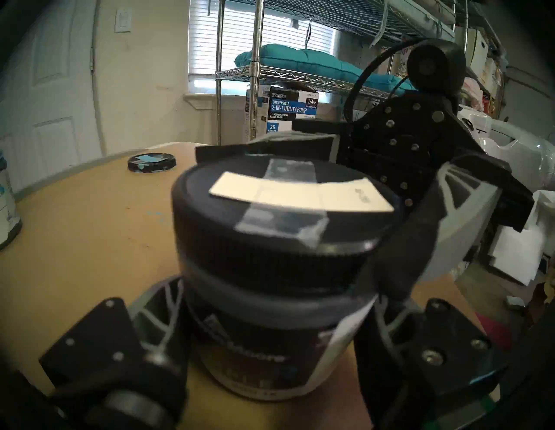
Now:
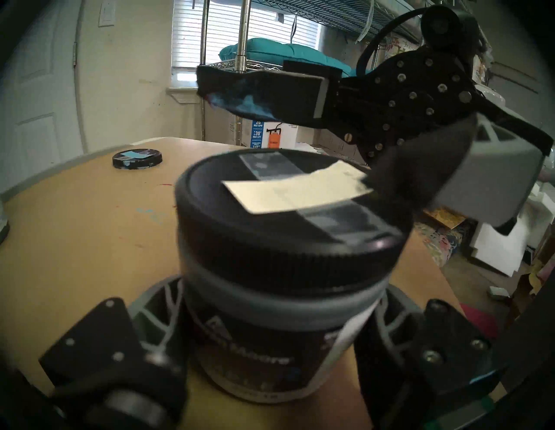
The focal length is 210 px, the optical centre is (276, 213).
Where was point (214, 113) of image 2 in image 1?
[230, 119]
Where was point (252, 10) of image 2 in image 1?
[267, 16]
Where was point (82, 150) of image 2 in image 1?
[101, 153]
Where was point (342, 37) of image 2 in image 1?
[357, 41]
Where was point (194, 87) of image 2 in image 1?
[211, 93]
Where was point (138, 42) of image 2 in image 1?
[154, 49]
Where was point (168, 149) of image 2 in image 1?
[182, 153]
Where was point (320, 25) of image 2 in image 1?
[335, 30]
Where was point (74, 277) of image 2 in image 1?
[80, 275]
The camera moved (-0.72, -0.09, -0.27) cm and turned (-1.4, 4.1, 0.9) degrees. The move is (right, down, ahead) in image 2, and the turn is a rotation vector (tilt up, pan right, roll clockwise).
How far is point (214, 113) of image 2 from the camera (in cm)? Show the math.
Same point in image 1: (230, 119)
Lens distortion: small
With the camera's turn undone = (230, 119) rotated by (1.4, -4.1, -0.9) degrees = (212, 112)
Shift in x = 212 − 214 = -2 px, too small to triangulate
Depth by eye ≈ 100.3 cm
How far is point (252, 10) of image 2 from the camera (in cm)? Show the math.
Same point in image 1: (267, 16)
Lens distortion: too large to triangulate
Depth by eye ≈ 90.9 cm
